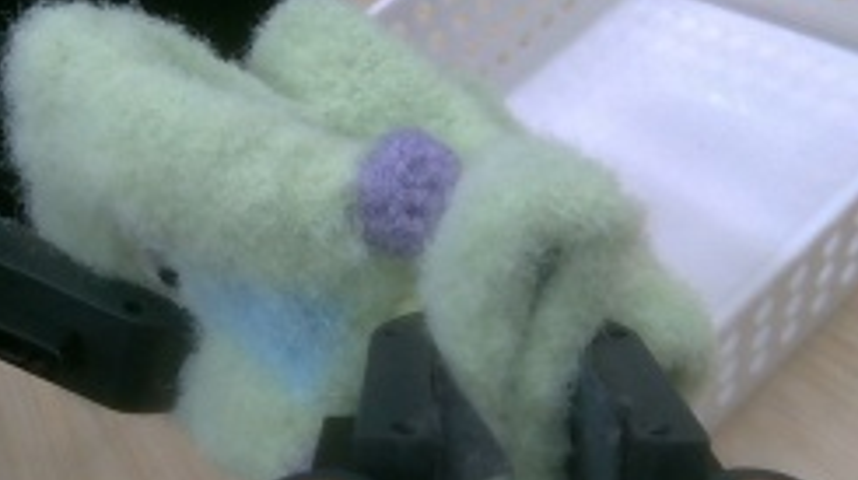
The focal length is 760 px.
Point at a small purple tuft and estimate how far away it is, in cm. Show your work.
Pixel: (411, 187)
Opposite edges: (358, 171), (440, 212)
Apparent size = √((440 - 358)² + (212 - 171)²) = 92 px
Real size ≈ 1.0 cm
Depth = focal length · real size / apparent size = 760 · 1.0 / 92 = 8.3 cm
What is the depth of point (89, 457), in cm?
35.0
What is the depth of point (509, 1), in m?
0.362
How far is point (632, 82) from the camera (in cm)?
36.5
